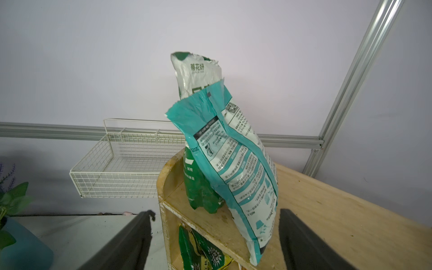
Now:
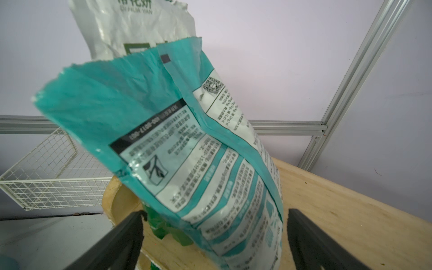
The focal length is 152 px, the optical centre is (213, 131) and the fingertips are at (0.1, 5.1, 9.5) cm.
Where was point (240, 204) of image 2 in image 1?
[249, 173]
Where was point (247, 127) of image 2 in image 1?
[253, 134]
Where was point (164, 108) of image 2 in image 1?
[208, 120]
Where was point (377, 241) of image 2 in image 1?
[350, 222]
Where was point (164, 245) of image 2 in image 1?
[197, 213]
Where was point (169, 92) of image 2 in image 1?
[210, 112]
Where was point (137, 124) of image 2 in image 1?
[200, 127]
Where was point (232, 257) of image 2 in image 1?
[244, 204]
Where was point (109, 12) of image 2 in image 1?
[188, 75]
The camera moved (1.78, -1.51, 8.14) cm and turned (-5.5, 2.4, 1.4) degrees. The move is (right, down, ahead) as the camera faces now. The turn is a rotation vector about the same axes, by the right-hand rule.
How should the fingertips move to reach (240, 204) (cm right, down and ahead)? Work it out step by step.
In image 1: (249, 173)
Lens distortion: small
Corrected for the turn = (249, 173) rotated by (5.5, -2.4, -1.4) degrees = (242, 157)
Disparity in y = 157 - 204 = -47 px
Pixels from centre = 157 - 131 = 26 px
Depth = (focal length * move down - pixels from centre * move ahead) / disparity = (152 * (-1.51) - 26 * 8.14) / (-47) = (-229.52 - 211.64) / (-47) = -441.16 / (-47) = 9.4 cm
Right of the camera: about 1.7 cm
Down from the camera: about 4.2 cm
Offset = (right, down, depth) - fingertips = (1.7, 4.2, 9.4) - (0.1, 5.1, 9.5) = (1.6, -0.9, -0.1) cm
Is that point where the fingertips would close? yes
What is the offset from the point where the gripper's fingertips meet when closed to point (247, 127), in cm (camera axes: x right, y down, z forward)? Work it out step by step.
In image 1: (253, 134)
Lens distortion: small
Corrected for the turn = (253, 134) rotated by (5.5, -2.4, -1.4) degrees = (246, 119)
Disparity in y = 119 - 127 = -8 px, too small to triangulate
Estimated depth: about 14.2 cm
Right of the camera = (x - centre x) * depth / focal length = (247 - 213) * 14.2 / 152 = 3.2 cm
Down from the camera = (y - centre y) * depth / focal length = (127 - 131) * 14.2 / 152 = -0.4 cm
Offset = (right, down, depth) - fingertips = (3.2, -0.4, 14.2) - (0.1, 5.1, 9.5) = (3.1, -5.5, 4.7) cm
Is that point where the fingertips would close? no
